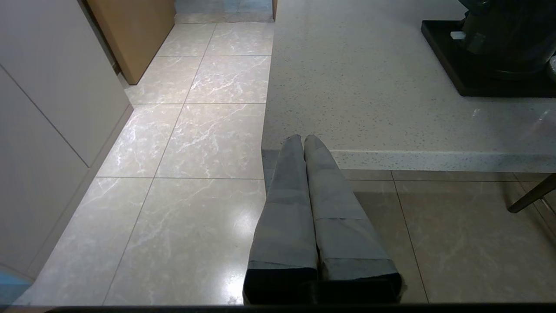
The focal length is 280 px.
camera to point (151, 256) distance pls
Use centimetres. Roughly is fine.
About 114cm.

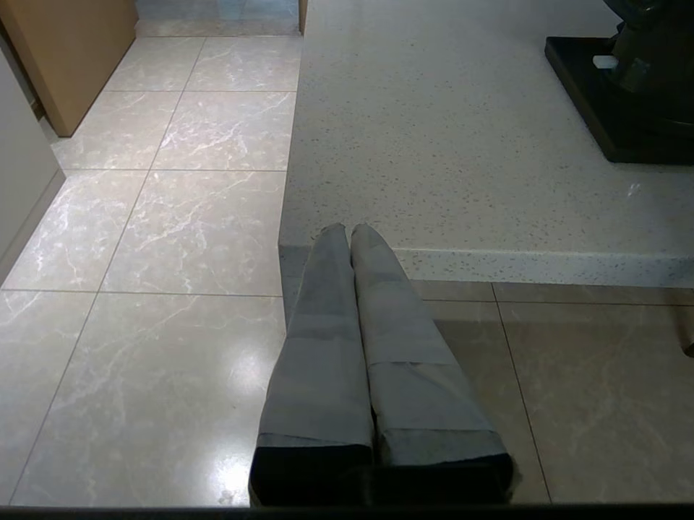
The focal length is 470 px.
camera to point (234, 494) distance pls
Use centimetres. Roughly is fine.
About 101cm.

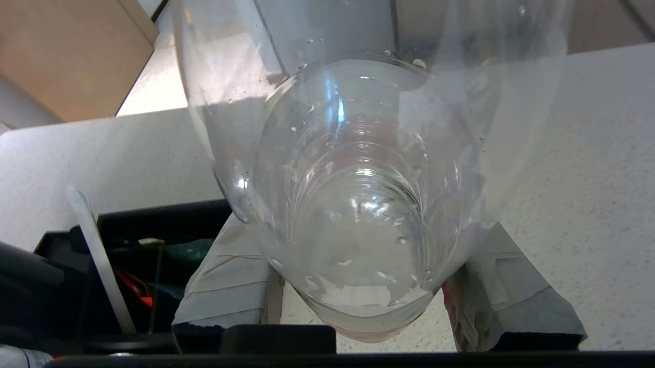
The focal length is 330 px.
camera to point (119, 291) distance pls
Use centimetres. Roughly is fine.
About 32cm.

